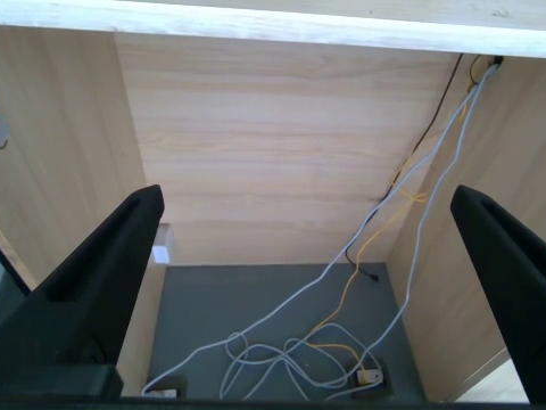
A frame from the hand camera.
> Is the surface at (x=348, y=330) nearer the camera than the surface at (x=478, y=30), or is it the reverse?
The surface at (x=478, y=30).
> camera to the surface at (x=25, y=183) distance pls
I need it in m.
0.446 m.
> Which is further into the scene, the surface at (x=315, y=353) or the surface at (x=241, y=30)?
The surface at (x=315, y=353).
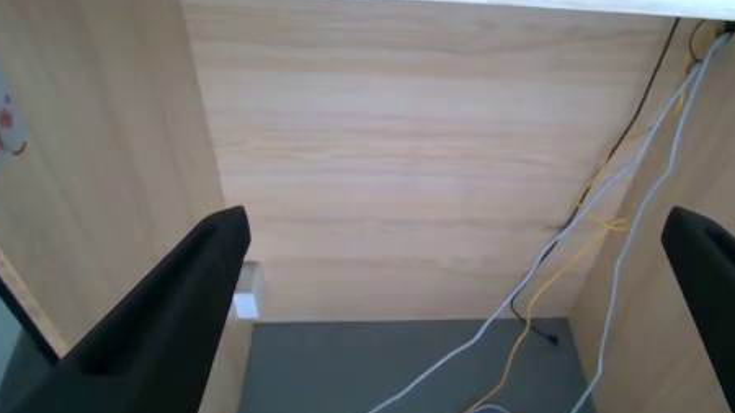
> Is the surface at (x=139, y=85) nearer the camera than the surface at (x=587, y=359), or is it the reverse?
The surface at (x=139, y=85).
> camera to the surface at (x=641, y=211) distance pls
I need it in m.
0.942 m.
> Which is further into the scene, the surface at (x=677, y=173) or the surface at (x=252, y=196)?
The surface at (x=252, y=196).
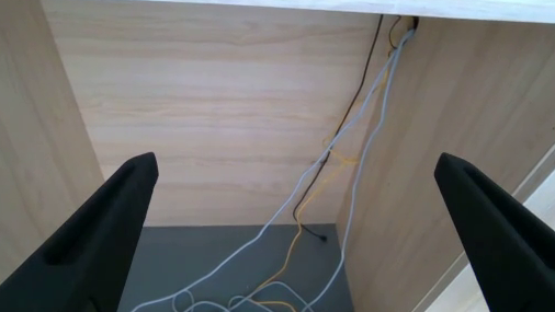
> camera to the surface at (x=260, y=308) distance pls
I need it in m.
1.058 m.
